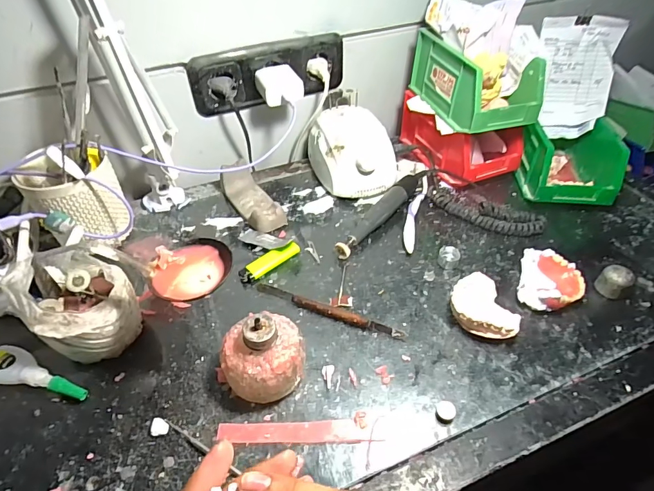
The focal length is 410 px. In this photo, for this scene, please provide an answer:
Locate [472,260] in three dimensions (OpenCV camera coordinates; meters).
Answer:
(0.176, 0.018, 0.491)

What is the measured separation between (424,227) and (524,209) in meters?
0.151

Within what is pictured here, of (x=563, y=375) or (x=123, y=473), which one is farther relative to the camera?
(x=563, y=375)

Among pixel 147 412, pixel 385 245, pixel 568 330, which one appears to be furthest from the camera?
pixel 385 245

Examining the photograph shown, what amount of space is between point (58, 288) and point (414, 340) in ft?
1.139

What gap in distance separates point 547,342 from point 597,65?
404mm

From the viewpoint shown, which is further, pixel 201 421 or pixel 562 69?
pixel 562 69

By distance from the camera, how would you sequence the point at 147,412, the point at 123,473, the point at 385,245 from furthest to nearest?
the point at 385,245 → the point at 147,412 → the point at 123,473

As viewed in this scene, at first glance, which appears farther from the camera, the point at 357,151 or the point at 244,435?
the point at 357,151

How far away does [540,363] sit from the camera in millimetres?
394

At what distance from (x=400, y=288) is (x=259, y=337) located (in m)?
0.188

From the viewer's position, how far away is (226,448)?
218 mm

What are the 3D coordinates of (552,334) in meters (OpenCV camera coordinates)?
(0.232, 0.091, 0.418)

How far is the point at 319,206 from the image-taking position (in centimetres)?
57.1

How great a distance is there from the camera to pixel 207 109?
564 mm

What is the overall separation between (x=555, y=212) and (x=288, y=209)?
0.362 m

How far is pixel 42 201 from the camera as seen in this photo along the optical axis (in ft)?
1.440

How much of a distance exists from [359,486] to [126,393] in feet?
0.747

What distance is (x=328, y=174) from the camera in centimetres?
57.6

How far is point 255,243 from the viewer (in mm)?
512

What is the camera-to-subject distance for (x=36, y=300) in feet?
1.162

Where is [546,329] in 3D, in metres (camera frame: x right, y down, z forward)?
(0.228, 0.088, 0.423)

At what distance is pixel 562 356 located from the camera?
1.312 feet
